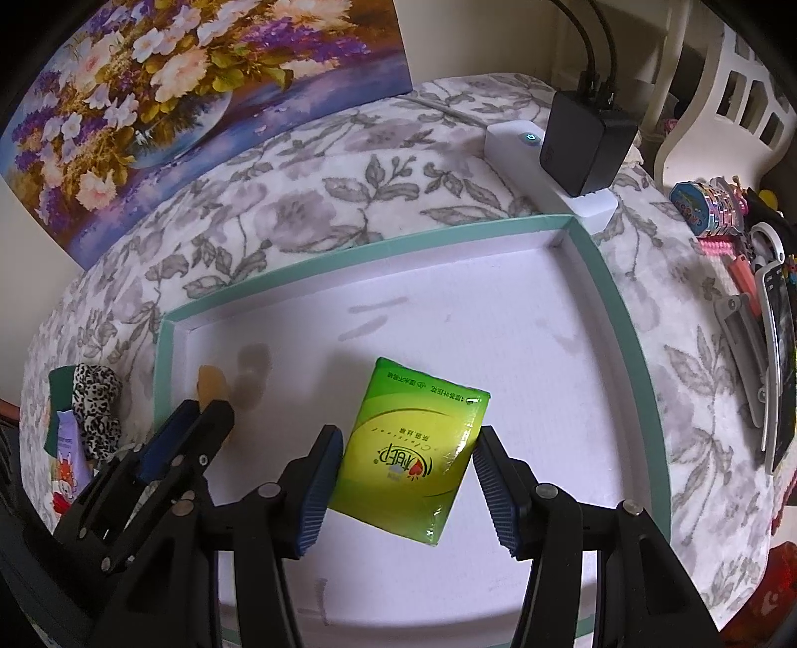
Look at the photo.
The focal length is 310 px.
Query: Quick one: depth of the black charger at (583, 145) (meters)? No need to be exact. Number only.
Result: 0.12
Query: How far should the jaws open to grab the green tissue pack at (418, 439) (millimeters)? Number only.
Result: 45
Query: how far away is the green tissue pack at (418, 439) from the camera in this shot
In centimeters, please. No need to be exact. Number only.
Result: 11
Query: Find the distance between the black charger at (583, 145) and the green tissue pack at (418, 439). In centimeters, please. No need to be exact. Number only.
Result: 18
